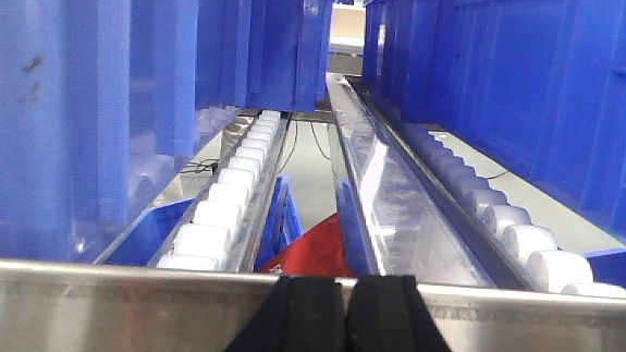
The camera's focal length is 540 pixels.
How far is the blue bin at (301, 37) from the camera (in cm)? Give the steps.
True size ≈ 8.0 cm
Endpoints: (265, 33), (328, 41)
Apparent size = sqrt((328 - 265)^2 + (41 - 33)^2) = 64 px
Distance from the camera = focal length * true size / apparent size = 540 * 8.0 / 64 = 67.5 cm
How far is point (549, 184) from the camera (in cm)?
34.1
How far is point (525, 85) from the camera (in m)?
0.39
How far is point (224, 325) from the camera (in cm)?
16.2
